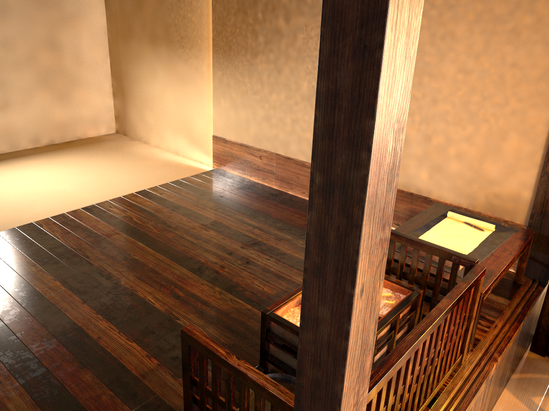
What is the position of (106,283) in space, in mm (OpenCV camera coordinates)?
(-944, 519, 2670)

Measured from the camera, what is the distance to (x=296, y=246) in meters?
3.17

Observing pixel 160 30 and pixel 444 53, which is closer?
pixel 444 53

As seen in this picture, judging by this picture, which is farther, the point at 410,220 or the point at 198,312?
the point at 410,220

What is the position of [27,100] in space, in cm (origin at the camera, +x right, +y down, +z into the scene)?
(-253, -93, 487)

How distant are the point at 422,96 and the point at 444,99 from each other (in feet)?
0.48

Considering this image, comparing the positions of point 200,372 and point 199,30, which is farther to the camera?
point 199,30

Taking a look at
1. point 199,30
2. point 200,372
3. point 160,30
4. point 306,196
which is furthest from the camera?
point 160,30

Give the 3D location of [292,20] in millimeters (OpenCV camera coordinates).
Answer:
(136, -1305, 3605)

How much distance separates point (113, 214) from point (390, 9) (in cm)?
322

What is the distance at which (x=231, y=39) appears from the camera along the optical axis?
13.4 feet

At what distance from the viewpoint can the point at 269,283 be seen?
274 centimetres

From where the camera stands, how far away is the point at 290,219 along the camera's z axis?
141 inches

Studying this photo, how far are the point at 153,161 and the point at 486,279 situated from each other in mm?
3515

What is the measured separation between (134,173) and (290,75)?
1.79 metres

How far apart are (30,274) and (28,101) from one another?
9.19 feet

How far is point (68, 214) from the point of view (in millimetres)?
3493

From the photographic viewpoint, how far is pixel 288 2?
3590 millimetres

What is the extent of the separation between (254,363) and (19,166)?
3.49 meters

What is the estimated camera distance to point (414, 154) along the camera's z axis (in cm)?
323

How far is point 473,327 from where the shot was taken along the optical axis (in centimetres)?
219

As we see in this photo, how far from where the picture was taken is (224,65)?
13.8ft

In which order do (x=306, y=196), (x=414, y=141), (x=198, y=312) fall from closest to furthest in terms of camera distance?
(x=198, y=312)
(x=414, y=141)
(x=306, y=196)
